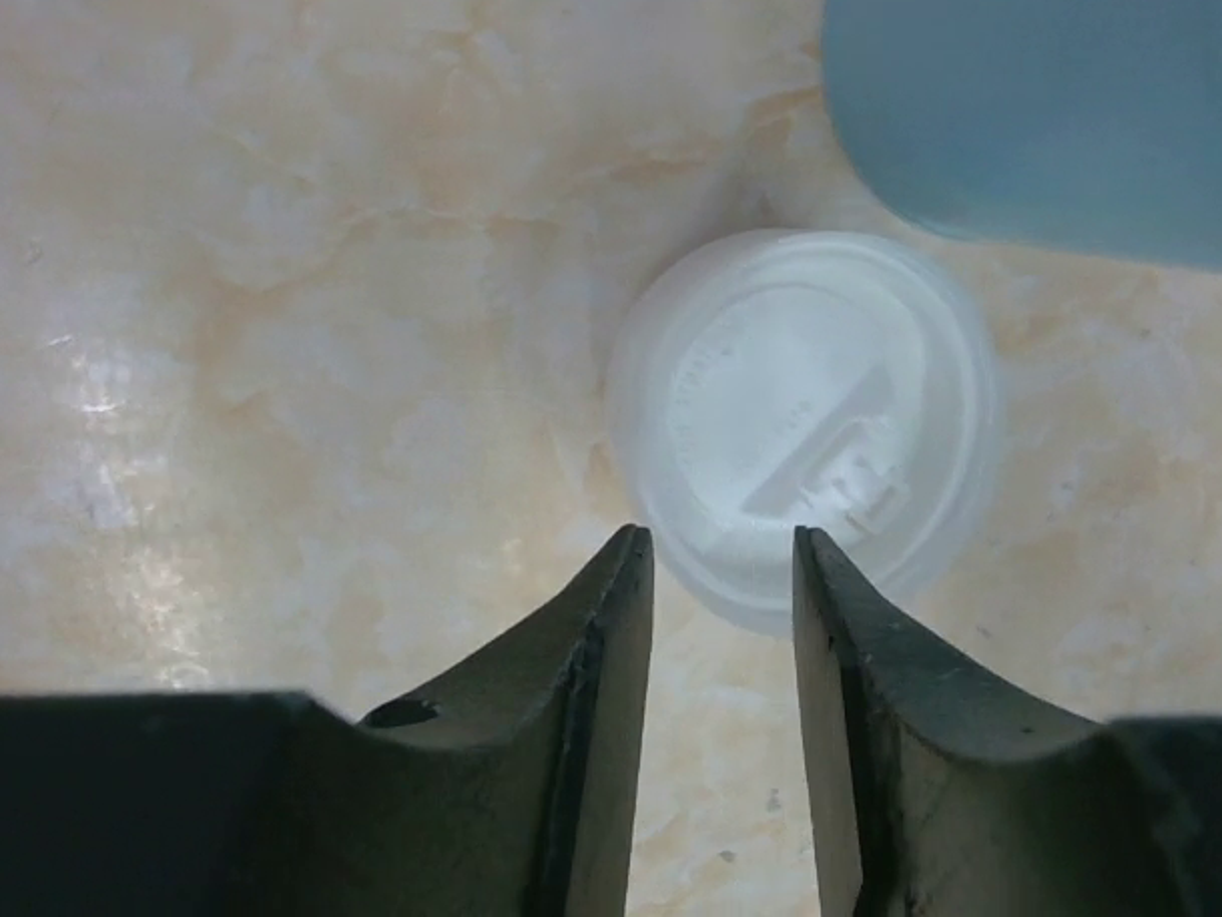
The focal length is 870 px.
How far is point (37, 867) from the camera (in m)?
0.029
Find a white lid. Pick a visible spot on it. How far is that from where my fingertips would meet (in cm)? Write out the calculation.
Where the fingertips would meet: pixel (720, 548), depth ≈ 14.9 cm
White lid: pixel (803, 400), depth ≈ 20.6 cm
Ahead = object depth - fingertip depth = 20.6 - 14.9 = 5.7 cm
Right of the fingertips ≈ 2.0 cm
Down from the fingertips ≈ -2.8 cm
Straight-line distance = √(ahead² + right² + down²) = √(5.7² + 2.0² + (-2.8)²) = 6.7 cm
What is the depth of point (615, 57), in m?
0.215
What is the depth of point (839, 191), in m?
0.239
